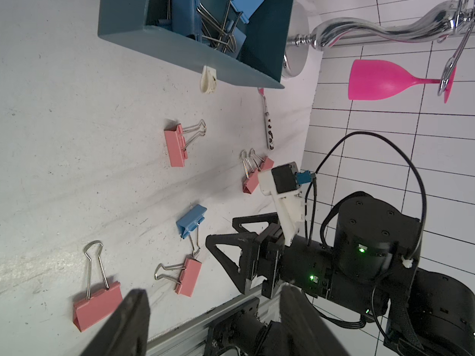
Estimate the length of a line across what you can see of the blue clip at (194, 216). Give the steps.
Real span ~ 5.4 cm
Edges: (179, 231), (204, 207)
Apparent span = sqrt((204 - 179)**2 + (231 - 207)**2) = 35 px
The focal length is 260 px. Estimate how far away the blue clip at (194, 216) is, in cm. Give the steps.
Distance from the camera = focal length * real span / apparent span = 260 * 5.4 / 35 = 40.1 cm
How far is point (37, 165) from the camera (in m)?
0.232
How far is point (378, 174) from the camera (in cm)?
71.6
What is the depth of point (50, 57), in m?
0.227
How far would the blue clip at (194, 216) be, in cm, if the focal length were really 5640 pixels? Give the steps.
Distance from the camera = focal length * real span / apparent span = 5640 * 5.4 / 35 = 870.2 cm
